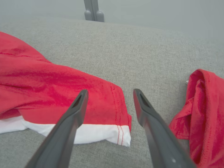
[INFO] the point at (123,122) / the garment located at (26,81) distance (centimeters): 15.0
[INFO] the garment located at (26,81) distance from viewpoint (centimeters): 16.1
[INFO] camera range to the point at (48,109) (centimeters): 14.8
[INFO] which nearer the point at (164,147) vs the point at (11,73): point at (164,147)
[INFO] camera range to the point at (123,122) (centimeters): 15.1
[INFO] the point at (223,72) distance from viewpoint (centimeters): 21.6
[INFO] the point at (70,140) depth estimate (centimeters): 6.7
